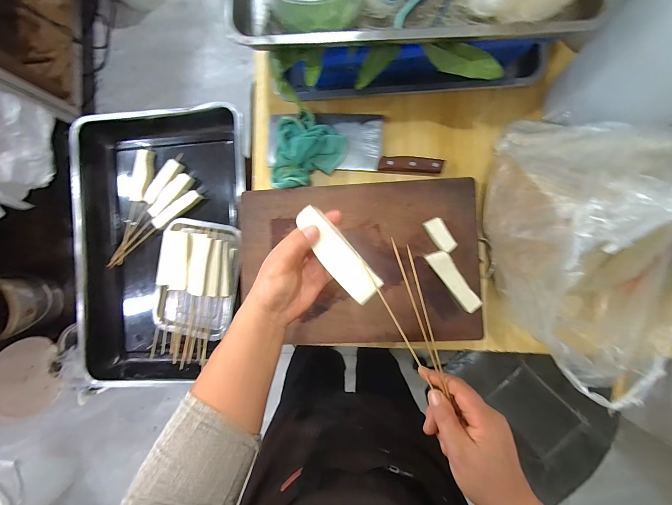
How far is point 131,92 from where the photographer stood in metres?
1.43

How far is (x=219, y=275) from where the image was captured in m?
0.61

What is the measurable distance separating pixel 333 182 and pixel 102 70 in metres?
1.55

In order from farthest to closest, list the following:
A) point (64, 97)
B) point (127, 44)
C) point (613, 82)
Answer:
1. point (127, 44)
2. point (64, 97)
3. point (613, 82)

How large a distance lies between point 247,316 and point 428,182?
388 millimetres

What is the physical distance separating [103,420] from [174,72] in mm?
1838

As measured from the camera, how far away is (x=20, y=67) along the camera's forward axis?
1.04 meters

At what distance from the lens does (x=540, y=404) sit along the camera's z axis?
31.15 inches

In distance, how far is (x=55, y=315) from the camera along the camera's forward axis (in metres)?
1.20

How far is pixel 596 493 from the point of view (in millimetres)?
1239

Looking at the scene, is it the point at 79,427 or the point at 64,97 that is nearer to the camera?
the point at 64,97

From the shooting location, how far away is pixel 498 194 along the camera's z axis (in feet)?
1.65

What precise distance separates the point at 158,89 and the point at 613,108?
1.80 metres

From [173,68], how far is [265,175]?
133.9 cm

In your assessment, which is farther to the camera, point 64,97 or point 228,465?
point 64,97

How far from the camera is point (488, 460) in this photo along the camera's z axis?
284 mm

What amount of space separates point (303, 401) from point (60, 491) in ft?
5.40

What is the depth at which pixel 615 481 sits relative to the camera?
4.041ft

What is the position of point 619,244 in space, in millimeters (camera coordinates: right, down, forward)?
(347, -10, 353)

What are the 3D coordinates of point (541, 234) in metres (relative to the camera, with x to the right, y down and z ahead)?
(0.295, -0.025, 0.413)

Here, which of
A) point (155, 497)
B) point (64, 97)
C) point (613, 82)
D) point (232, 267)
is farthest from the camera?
point (64, 97)

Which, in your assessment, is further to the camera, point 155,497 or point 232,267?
point 232,267

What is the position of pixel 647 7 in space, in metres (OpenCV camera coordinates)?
(0.384, -0.302, 0.355)
